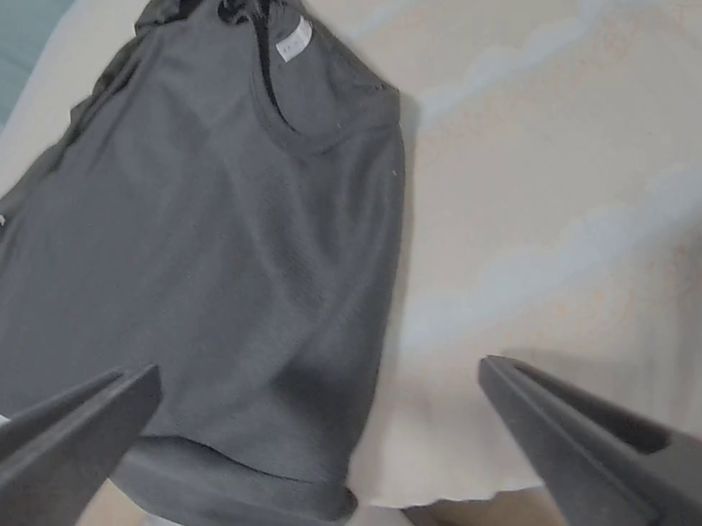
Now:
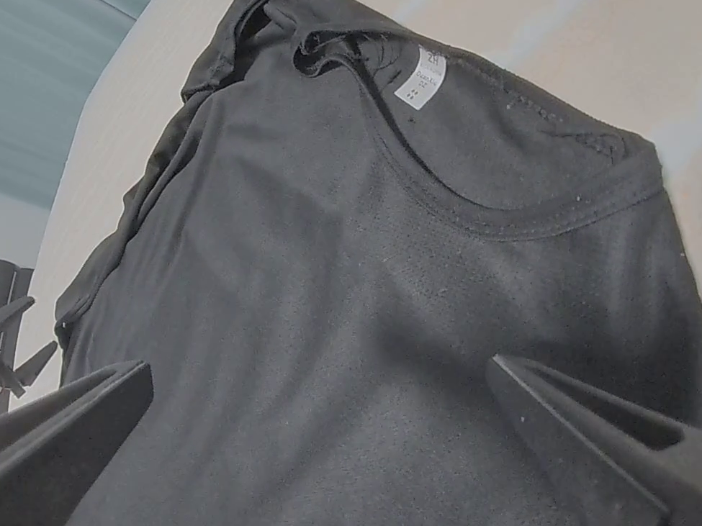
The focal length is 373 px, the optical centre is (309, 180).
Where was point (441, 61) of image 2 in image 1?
[310, 27]
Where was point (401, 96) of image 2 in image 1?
[279, 49]
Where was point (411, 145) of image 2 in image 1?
[272, 85]
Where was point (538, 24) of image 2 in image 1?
[386, 8]
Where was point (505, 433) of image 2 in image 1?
[263, 285]
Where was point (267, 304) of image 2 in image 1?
[151, 193]
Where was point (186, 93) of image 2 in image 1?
[138, 26]
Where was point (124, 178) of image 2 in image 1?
[74, 93]
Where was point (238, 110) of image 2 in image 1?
[172, 45]
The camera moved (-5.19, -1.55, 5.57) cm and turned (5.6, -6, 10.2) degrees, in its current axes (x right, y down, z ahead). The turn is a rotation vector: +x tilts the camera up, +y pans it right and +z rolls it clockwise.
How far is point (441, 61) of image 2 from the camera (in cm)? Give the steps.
Match in image 1: (310, 27)
Lens distortion: too large to triangulate
Depth ≈ 16.5 cm
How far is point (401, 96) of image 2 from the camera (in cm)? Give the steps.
Match in image 1: (279, 49)
Lens distortion: small
Without the rotation = (279, 49) rotated by (-5.6, 6, -10.2) degrees = (299, 93)
Disparity in x = 299 − 401 = -102 px
Pixels from centre = 299 − 309 = -10 px
Depth = (focal length × move right − pixels from centre × move ahead) / disparity = (373 × (-5.19) − (-10) × 5.57) / (-102) = (-1935.87 − (-55.7)) / (-102) = -1880.17 / (-102) = 18.4 cm
